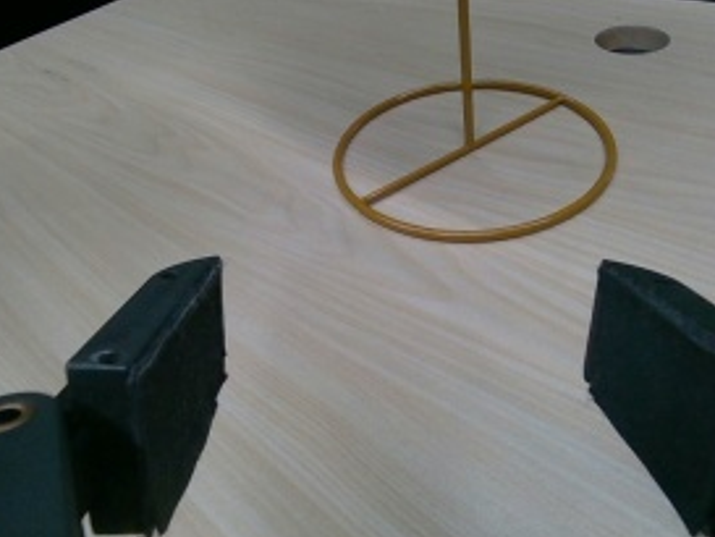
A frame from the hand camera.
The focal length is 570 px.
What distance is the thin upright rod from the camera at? The depth is 28.3 cm.
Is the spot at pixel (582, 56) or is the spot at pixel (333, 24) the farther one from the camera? My answer is the spot at pixel (333, 24).
